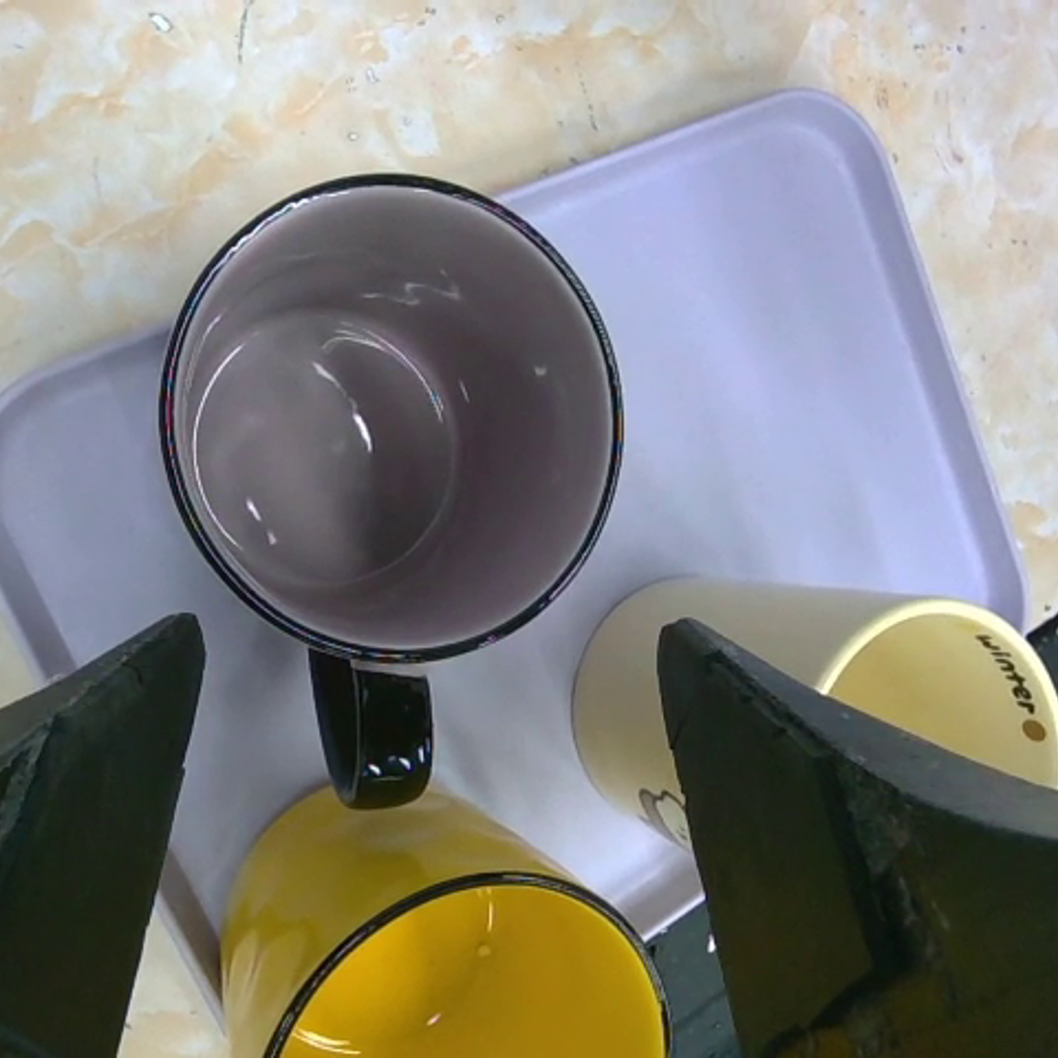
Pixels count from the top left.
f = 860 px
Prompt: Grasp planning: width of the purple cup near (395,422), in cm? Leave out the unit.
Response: 8.7

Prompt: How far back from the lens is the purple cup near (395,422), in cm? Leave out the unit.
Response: 23.7

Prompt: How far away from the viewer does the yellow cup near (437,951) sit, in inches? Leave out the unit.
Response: 9.4

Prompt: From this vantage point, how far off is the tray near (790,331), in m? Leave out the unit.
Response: 0.289

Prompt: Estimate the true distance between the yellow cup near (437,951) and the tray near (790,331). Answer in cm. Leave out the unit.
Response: 22.5

